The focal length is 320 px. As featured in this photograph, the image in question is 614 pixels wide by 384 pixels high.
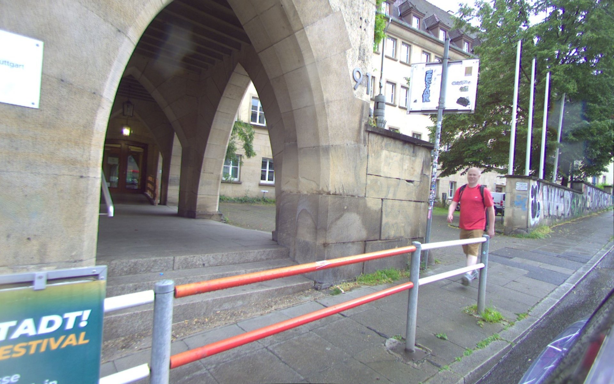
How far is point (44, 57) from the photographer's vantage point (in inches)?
87.4

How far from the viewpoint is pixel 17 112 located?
2.13m

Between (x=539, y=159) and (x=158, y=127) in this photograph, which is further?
(x=539, y=159)

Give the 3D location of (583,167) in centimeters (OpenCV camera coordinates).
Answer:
(1869, -132, 2117)

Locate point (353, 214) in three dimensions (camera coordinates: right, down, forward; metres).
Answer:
(0.71, 0.35, 4.43)

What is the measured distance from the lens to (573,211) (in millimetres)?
14328

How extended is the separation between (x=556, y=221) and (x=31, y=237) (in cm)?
1532

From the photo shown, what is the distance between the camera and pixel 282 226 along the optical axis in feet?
15.8

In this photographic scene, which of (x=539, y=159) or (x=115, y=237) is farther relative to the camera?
(x=539, y=159)

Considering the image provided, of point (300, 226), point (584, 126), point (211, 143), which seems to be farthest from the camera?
point (584, 126)

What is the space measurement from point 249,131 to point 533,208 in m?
9.16

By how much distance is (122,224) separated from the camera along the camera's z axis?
18.3ft

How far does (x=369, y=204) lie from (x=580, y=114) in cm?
1755

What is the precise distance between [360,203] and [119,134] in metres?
14.8

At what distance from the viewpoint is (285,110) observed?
4793 mm

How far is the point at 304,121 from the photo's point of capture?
4.27m

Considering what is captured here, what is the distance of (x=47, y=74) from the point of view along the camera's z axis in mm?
2232

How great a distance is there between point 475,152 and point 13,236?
22539 millimetres

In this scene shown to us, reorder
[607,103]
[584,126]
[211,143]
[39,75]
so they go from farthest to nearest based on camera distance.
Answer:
1. [607,103]
2. [584,126]
3. [211,143]
4. [39,75]

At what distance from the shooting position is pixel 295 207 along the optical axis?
15.1ft

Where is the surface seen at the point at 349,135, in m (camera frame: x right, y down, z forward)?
(0.63, -0.69, 4.33)

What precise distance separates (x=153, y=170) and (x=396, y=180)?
1381 centimetres

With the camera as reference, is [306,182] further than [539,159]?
No
